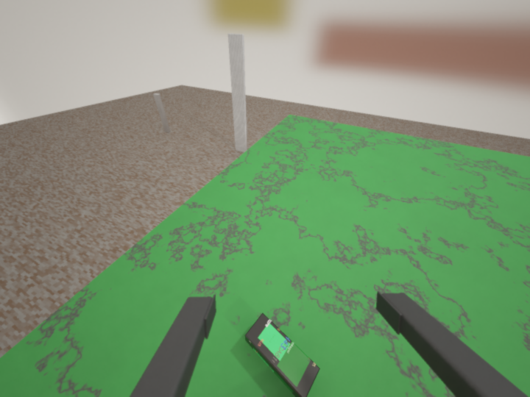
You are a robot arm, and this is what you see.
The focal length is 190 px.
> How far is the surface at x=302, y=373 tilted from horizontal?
About 0°
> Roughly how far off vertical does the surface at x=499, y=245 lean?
About 90°
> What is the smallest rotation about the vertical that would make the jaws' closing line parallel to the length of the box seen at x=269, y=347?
About 42°
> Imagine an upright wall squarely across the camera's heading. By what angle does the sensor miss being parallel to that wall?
About 41°
